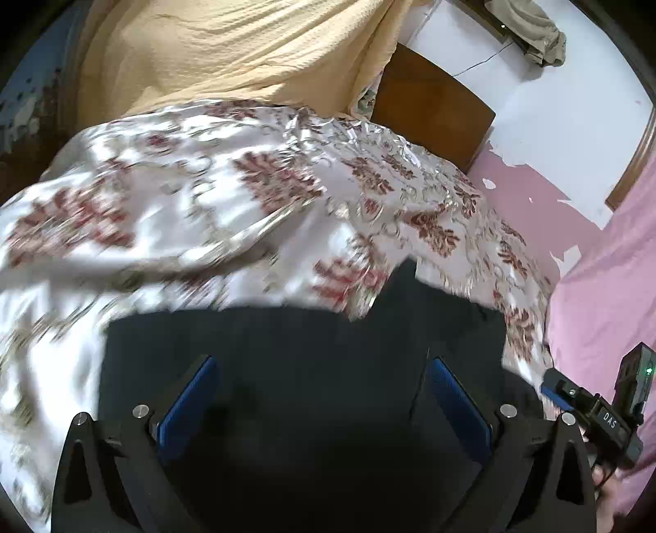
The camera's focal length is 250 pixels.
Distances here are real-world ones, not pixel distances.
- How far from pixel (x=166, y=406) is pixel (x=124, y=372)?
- 8.4 cm
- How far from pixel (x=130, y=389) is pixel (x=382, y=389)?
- 17.1 cm
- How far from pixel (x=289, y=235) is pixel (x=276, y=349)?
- 16.6 cm
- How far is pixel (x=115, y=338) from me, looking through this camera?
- 12.3 cm
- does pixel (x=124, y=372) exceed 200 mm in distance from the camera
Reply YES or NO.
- NO
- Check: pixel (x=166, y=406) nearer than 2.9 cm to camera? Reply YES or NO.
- NO
